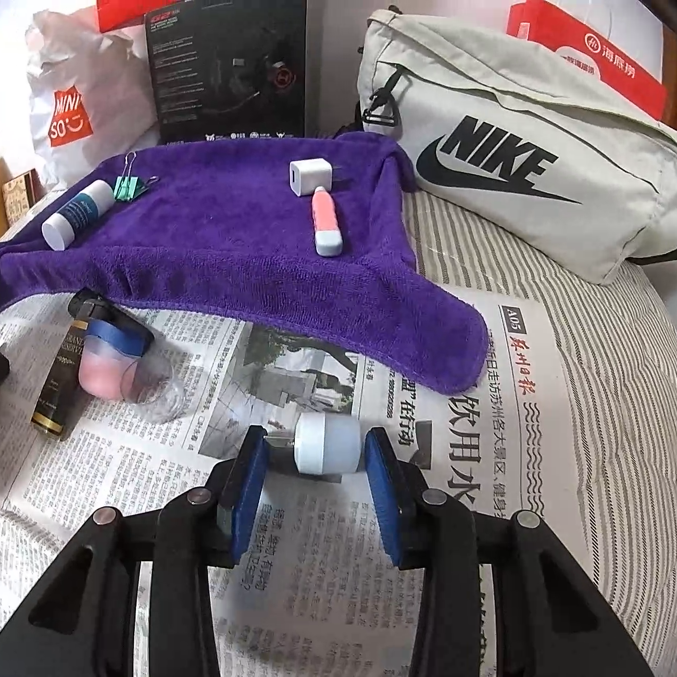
Advising a photographer using on-camera flash on two matching objects: which risks being overexposed, the green binder clip or the black-gold bottle @ (x=63, y=375)?
(A) the green binder clip (B) the black-gold bottle
-> (B) the black-gold bottle
To focus on the white charger cube @ (x=310, y=176) instead of the black-gold bottle @ (x=63, y=375), should a photographer set the lens nearer or farther?
(A) nearer (B) farther
-> (B) farther
Coming at the small white-and-grey jar @ (x=328, y=443) from the same side as the pink blue-capped jar @ (x=110, y=360): is that the left or right in the camera image?
(A) left (B) right
-> (A) left
